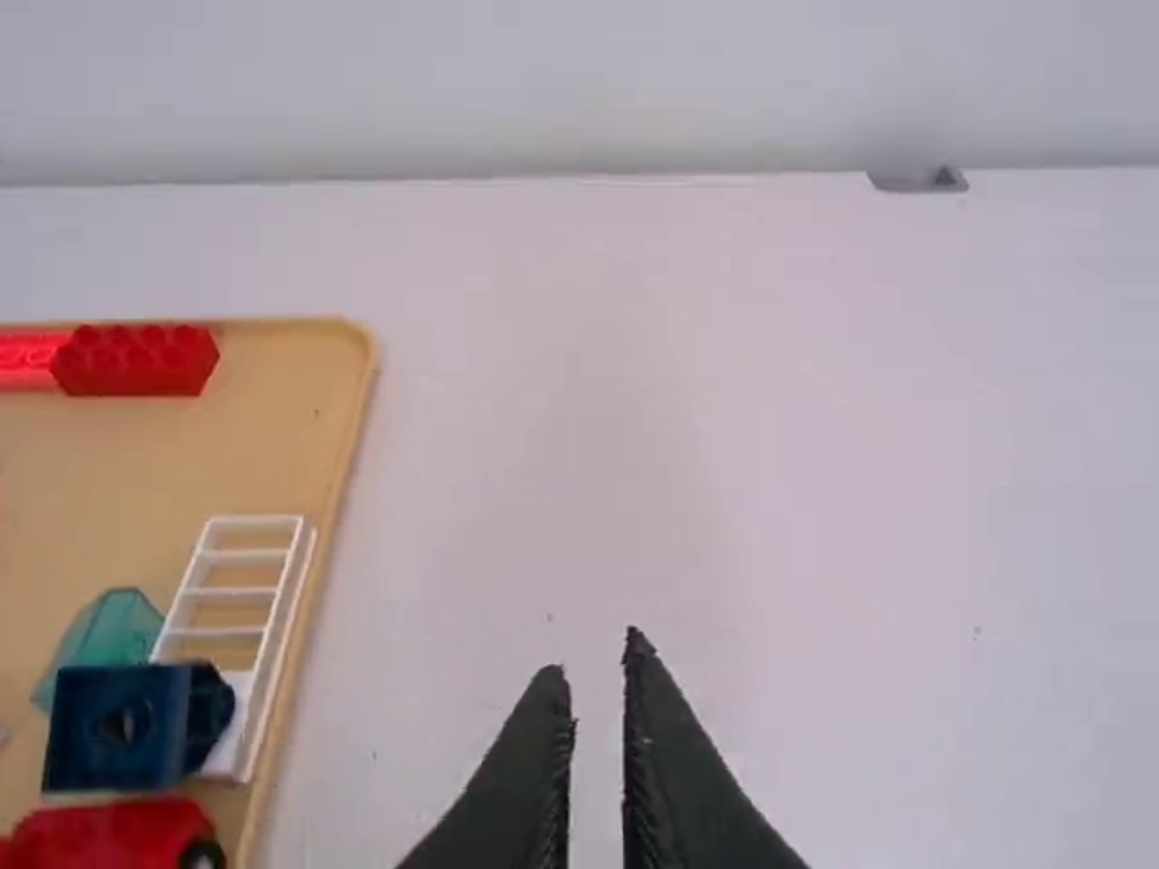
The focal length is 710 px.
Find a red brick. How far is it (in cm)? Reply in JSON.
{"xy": [136, 362], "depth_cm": 33.3}
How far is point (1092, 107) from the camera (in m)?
0.508
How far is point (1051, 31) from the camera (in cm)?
47.0
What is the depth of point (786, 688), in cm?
24.9
